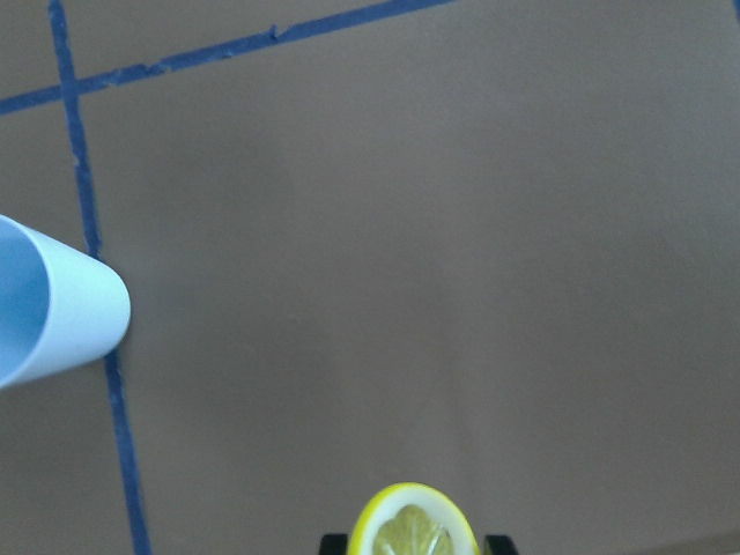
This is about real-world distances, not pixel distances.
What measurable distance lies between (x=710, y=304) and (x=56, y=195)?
0.373m

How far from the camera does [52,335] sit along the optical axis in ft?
0.752

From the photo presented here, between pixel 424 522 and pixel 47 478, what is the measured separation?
247mm

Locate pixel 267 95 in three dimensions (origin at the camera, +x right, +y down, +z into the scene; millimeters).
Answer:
(-61, -105, 312)

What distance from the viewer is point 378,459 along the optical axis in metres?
0.287

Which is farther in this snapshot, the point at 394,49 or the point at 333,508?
the point at 394,49

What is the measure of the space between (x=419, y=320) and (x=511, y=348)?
2.04 inches

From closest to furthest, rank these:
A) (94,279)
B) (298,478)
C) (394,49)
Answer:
(94,279) → (298,478) → (394,49)

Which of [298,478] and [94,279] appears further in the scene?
[298,478]

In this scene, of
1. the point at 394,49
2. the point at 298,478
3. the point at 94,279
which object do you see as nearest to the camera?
the point at 94,279

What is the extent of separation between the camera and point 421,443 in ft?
0.941

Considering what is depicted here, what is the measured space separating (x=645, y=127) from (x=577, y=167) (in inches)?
1.73

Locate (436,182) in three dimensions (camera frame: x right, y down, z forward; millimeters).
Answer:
(37, -53, 301)

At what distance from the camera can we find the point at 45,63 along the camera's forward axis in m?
0.324

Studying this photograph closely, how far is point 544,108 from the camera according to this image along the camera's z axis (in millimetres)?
302

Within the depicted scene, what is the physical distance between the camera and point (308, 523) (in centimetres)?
28.6

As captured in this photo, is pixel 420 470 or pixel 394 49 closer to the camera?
pixel 420 470

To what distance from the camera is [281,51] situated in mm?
315

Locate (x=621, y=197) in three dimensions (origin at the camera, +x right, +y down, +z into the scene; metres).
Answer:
(0.137, -0.043, 0.294)

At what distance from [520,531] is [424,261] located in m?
0.150

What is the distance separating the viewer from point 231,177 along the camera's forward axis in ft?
1.012

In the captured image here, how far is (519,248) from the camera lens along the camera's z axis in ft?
0.966

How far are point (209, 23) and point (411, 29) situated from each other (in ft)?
0.394
